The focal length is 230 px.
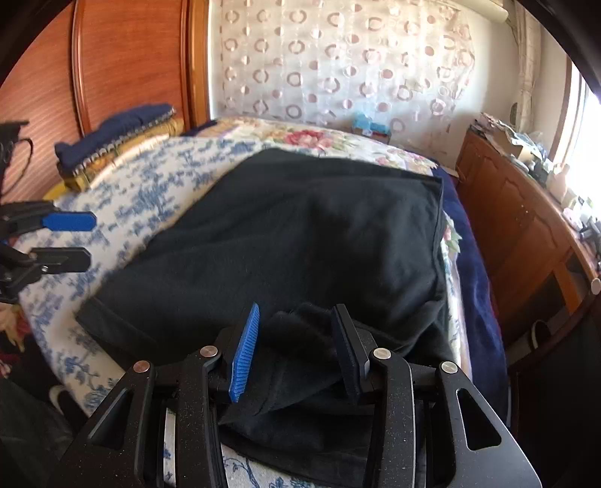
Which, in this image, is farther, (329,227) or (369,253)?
(329,227)

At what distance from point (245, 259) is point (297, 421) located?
0.12m

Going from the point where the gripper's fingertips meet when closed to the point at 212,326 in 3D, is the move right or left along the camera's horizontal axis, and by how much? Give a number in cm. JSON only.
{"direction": "left", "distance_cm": 5.4}

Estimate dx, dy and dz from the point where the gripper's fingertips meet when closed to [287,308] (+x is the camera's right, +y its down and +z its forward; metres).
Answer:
(-0.006, 0.004, 0.024)

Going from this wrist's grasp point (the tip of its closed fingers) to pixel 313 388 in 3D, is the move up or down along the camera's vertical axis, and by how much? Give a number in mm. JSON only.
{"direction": "down", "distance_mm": 41}

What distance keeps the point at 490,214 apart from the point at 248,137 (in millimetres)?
1578

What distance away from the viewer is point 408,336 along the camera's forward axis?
11.6 centimetres

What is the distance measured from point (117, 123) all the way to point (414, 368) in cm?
53.9

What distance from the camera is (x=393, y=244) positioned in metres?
0.17

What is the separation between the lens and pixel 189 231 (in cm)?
19.5

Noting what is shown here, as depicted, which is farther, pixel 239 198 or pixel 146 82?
pixel 146 82

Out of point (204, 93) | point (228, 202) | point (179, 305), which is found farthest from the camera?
point (204, 93)

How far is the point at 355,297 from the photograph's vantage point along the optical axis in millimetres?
150

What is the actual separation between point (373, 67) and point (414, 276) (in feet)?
6.58

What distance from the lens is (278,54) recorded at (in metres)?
1.48

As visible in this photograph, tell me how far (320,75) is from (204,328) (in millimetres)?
2093

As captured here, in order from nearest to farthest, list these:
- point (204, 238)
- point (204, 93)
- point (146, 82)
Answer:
1. point (204, 238)
2. point (146, 82)
3. point (204, 93)

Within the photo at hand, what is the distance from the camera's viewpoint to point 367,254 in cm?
16.5

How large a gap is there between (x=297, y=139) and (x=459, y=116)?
1.51m

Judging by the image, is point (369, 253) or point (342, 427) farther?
point (369, 253)

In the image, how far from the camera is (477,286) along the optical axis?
511 millimetres

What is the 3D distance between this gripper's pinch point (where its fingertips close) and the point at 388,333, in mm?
57

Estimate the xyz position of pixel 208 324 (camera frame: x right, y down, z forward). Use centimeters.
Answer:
(-5.5, 4.9, 13.6)

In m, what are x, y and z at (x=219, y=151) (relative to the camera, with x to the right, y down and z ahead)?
(-0.138, -0.177, 0.381)

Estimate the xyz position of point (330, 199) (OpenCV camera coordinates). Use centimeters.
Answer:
(3.4, -4.6, 21.1)

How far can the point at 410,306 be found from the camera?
0.449 feet

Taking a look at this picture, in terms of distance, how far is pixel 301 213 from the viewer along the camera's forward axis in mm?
204
